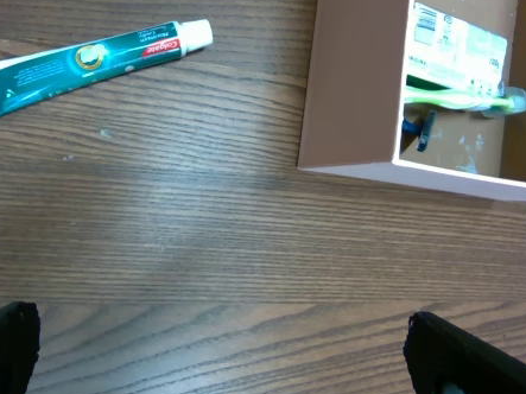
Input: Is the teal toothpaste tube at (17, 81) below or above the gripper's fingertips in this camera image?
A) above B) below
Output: A) above
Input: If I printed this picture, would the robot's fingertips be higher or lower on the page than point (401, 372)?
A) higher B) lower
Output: A) higher
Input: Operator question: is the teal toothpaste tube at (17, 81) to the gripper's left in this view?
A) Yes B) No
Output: A) Yes
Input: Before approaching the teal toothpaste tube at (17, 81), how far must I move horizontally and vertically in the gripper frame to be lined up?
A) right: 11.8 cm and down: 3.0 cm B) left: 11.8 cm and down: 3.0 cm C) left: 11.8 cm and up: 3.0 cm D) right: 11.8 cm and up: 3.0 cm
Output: C) left: 11.8 cm and up: 3.0 cm
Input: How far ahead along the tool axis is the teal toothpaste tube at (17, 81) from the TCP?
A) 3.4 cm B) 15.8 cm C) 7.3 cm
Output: B) 15.8 cm
